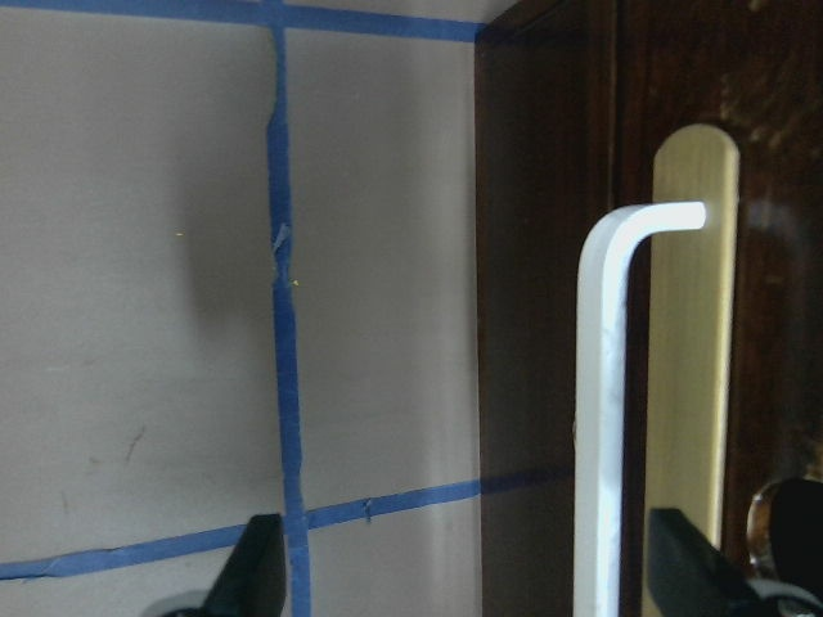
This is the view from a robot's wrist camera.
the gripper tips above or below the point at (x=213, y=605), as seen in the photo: above
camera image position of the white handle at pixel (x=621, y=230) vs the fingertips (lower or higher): higher
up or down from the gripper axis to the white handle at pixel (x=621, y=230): up
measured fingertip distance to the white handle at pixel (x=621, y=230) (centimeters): 9.0
